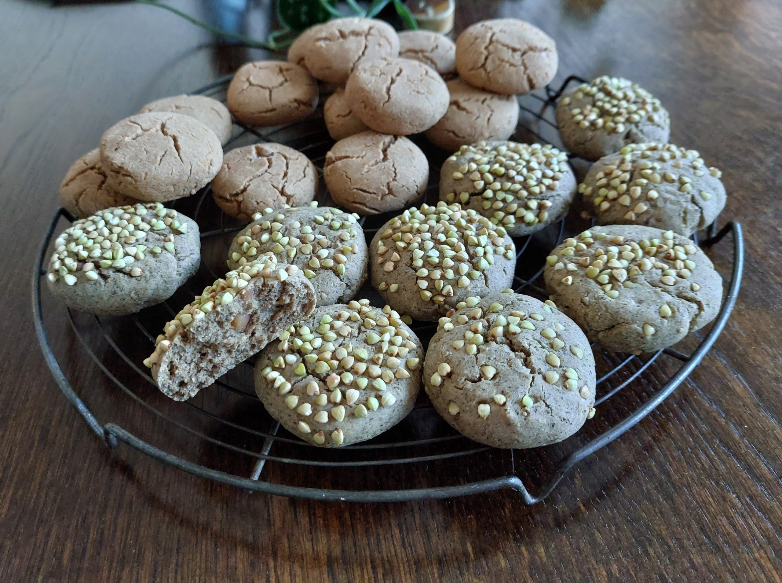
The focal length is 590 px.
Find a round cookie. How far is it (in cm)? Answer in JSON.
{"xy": [634, 286], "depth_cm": 24.7}
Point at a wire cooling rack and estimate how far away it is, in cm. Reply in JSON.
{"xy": [393, 454], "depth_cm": 24.6}
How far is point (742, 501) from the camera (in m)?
0.23
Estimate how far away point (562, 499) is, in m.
0.23
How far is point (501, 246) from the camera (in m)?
0.27
